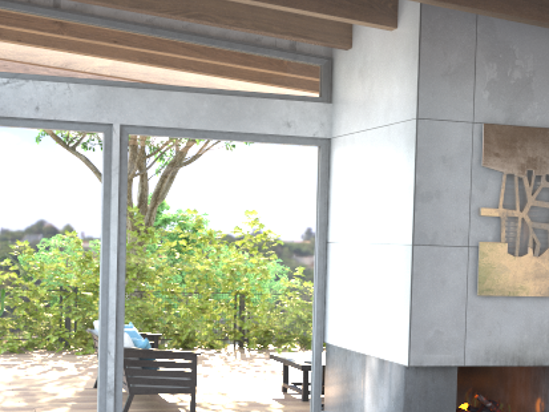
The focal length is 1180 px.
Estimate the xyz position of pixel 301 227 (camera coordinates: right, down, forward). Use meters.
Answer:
(0.25, 0.21, 11.03)

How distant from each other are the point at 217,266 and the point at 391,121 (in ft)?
7.49

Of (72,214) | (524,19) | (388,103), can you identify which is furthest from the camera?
(72,214)

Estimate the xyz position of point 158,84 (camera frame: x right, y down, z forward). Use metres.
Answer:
(-1.01, -1.06, 10.67)

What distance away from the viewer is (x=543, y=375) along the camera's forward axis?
32.9ft

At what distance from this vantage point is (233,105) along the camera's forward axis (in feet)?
35.5

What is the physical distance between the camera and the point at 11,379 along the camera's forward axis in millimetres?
10314

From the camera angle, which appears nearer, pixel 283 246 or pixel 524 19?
pixel 524 19

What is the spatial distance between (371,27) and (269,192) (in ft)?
6.75

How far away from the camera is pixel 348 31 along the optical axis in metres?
10.6

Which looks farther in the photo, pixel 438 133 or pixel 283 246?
pixel 283 246

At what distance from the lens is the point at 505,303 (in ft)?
30.3

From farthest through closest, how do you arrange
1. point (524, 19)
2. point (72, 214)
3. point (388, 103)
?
point (72, 214) > point (388, 103) > point (524, 19)

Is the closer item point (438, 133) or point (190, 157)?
point (438, 133)

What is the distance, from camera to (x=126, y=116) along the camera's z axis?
10567 mm

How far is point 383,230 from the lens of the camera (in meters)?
9.64

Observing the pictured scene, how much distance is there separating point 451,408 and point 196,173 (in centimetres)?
323

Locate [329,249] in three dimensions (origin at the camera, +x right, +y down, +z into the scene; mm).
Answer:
(509, 403, 11004)

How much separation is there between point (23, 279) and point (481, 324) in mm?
3739

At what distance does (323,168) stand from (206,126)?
1.16m

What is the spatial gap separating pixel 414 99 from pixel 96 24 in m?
3.06

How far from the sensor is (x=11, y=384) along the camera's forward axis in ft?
33.8

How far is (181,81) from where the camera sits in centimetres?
1077
